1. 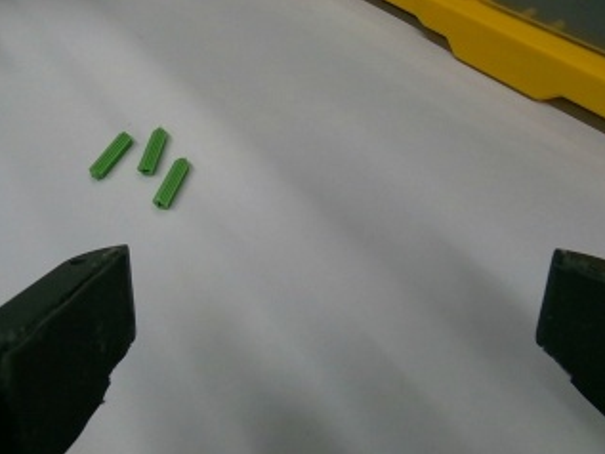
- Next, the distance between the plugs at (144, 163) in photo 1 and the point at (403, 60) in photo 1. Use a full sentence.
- distance from the plugs at (144, 163) in photo 1 to the point at (403, 60) in photo 1 is roughly 143 mm
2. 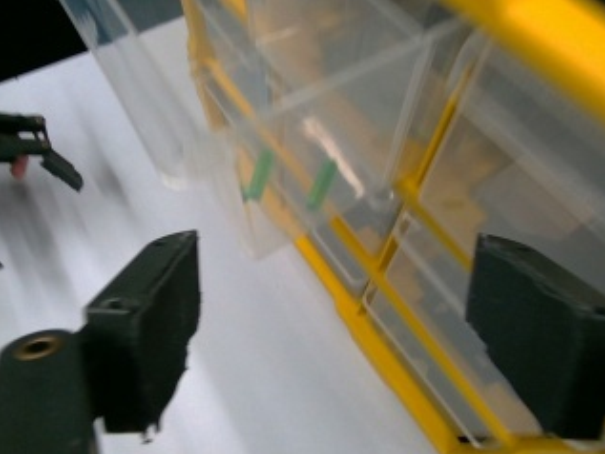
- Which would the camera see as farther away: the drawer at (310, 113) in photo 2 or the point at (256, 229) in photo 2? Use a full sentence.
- Of the drawer at (310, 113) in photo 2 and the point at (256, 229) in photo 2, the one sitting further away is the point at (256, 229) in photo 2.
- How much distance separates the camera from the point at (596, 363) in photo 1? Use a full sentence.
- Seen from the camera, the point at (596, 363) in photo 1 lies at a depth of 78 mm.
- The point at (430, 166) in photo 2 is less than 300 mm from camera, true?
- Yes.
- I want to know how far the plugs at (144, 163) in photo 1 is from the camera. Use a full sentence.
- Seen from the camera, the plugs at (144, 163) in photo 1 lies at a depth of 178 mm.
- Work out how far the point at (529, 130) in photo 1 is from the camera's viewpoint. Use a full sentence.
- The point at (529, 130) in photo 1 lies at roughly 190 mm from the camera.
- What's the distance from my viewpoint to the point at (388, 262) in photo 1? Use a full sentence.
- The depth at the point at (388, 262) in photo 1 is 153 mm.
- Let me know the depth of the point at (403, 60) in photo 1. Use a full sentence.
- The photo places the point at (403, 60) in photo 1 at a depth of 221 mm.
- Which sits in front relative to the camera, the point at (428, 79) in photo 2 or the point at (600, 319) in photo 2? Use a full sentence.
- Comparing the point at (428, 79) in photo 2 and the point at (600, 319) in photo 2, the smaller distance from the camera belongs to the point at (600, 319) in photo 2.
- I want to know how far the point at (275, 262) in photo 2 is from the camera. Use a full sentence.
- The point at (275, 262) in photo 2 lies at roughly 396 mm from the camera.
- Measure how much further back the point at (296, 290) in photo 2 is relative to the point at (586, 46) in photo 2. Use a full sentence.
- Seen from the camera, the point at (296, 290) in photo 2 lies further off than the point at (586, 46) in photo 2 by about 293 mm.
